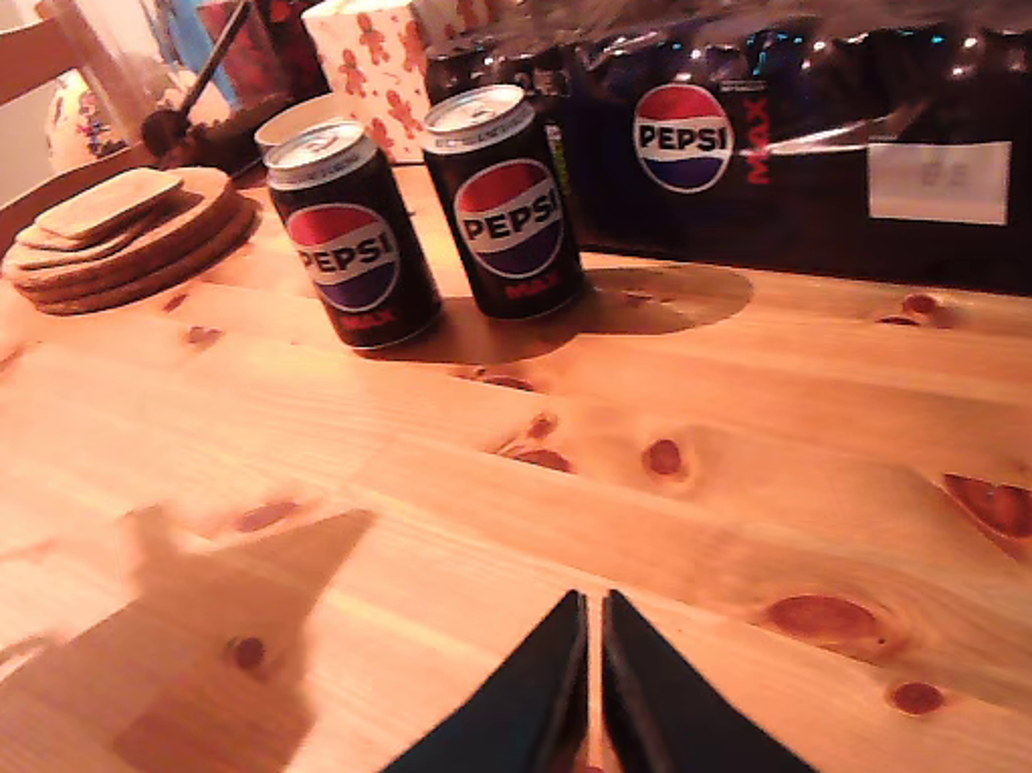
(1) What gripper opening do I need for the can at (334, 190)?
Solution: 6.0 cm.
